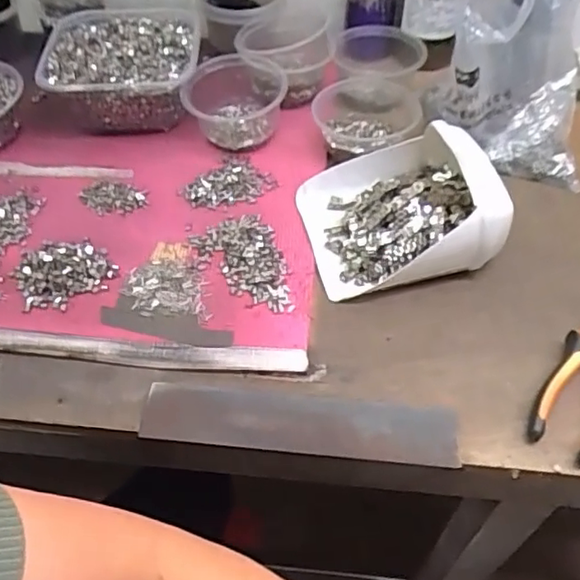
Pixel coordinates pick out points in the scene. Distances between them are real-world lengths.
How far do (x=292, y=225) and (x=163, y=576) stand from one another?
0.360 metres

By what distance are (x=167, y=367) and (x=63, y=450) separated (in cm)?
11.3

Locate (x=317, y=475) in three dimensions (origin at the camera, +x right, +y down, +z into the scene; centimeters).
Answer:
(2.3, 15.2, 48.7)

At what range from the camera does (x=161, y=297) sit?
53.6cm

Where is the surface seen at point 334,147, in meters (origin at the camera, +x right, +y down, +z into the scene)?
(0.048, -0.154, 0.644)

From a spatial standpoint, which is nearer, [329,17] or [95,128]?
[95,128]

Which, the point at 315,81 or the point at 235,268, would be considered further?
the point at 315,81

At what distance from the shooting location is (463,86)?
59.1cm

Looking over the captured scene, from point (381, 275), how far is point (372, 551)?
0.521 m

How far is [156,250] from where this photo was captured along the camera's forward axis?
57.1cm

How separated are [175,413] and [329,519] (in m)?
0.443

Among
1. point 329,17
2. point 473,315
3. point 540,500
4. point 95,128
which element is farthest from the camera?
point 329,17

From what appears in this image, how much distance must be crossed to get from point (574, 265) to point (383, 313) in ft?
0.649

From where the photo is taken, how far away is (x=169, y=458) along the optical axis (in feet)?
1.622

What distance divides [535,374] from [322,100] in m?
0.368

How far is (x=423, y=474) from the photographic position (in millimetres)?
461

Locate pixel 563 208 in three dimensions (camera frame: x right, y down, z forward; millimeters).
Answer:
(289, -87, 630)

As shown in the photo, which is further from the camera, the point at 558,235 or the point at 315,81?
the point at 315,81

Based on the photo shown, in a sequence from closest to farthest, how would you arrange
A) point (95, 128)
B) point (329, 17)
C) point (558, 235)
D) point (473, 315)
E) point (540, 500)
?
point (540, 500) → point (473, 315) → point (558, 235) → point (95, 128) → point (329, 17)

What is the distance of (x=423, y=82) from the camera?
0.709 metres

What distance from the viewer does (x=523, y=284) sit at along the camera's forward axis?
56.7 cm

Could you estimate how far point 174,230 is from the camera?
1.942ft

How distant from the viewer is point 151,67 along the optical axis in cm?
65.6
